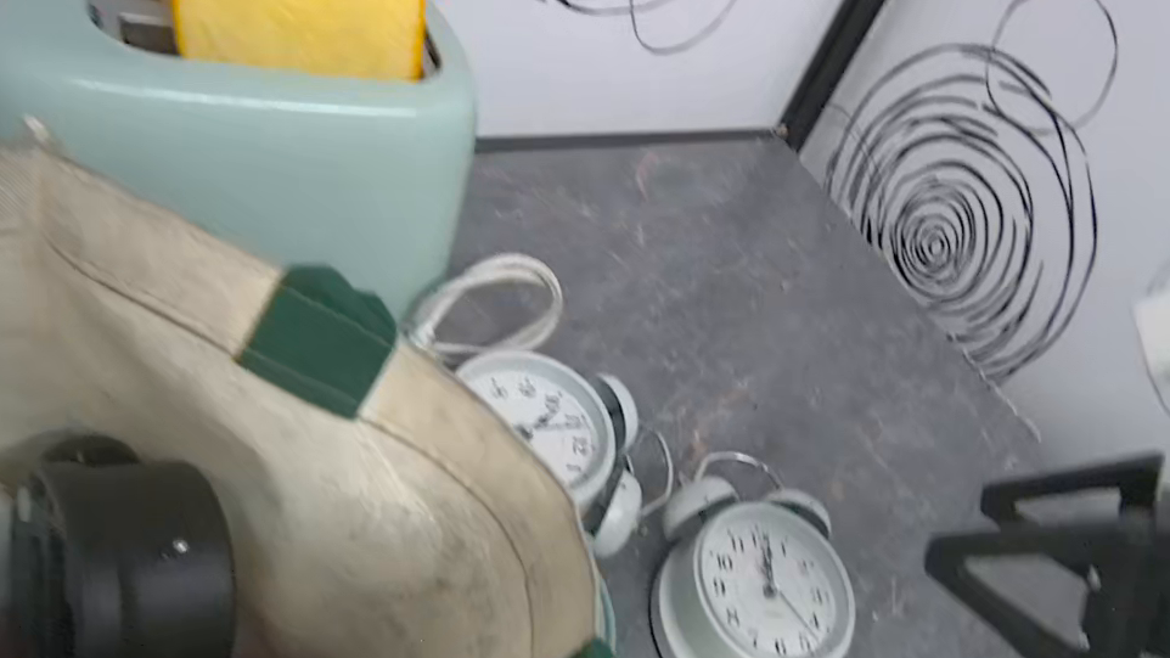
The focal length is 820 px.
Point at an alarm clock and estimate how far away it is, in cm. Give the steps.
Location: (757, 608)
Opposite edges: (655, 577), (854, 605)
Apparent size = √((854 - 655)² + (605 - 577)²) = 201 px
Physical size ≈ 11.9 cm
Depth = focal length · physical size / apparent size = 820 · 11.9 / 201 = 48.5 cm
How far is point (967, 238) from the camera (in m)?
0.823
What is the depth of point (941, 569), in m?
0.317
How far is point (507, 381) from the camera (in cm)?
48.4
